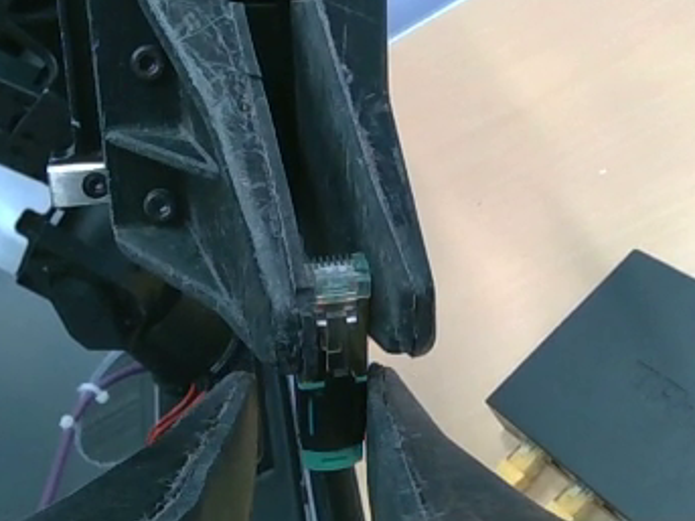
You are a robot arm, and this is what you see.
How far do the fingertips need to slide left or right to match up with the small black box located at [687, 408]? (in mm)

Right 139 mm

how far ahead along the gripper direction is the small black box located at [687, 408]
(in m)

Approx. 0.078 m

